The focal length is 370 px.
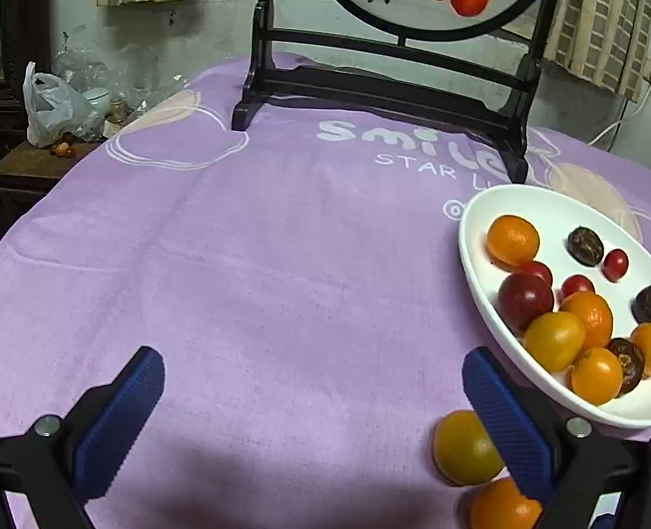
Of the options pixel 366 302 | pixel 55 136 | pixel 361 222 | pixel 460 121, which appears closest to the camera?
pixel 366 302

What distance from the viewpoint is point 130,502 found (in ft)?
0.420

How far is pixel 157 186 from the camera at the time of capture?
282mm

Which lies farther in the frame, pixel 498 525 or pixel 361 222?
pixel 361 222

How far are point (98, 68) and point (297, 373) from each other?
131.4 centimetres

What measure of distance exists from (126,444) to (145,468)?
0.290 feet

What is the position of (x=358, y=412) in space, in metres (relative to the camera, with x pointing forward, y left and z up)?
(0.182, -0.018, -0.077)

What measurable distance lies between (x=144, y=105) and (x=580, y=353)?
117.5 cm

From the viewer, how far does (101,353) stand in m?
0.177

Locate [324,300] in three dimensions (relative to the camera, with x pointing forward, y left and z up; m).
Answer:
(0.233, 0.000, -0.023)

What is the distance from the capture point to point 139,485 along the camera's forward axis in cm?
13.5

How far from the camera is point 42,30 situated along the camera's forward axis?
31.81 inches

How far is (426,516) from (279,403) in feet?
0.315

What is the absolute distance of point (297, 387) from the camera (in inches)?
7.39

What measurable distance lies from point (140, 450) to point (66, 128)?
1.003 m

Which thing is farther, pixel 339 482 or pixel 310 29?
pixel 310 29

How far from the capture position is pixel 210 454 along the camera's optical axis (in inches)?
6.09

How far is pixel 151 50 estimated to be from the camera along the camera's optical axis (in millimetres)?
957

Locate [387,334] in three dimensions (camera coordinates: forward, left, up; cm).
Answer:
(22.1, -3.7, -4.3)

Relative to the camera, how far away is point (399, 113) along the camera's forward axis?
46.2cm

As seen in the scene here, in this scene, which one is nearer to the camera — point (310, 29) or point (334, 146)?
point (334, 146)

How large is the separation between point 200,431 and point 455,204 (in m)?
0.282

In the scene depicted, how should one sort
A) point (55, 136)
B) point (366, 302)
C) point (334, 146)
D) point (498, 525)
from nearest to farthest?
point (498, 525) → point (366, 302) → point (334, 146) → point (55, 136)
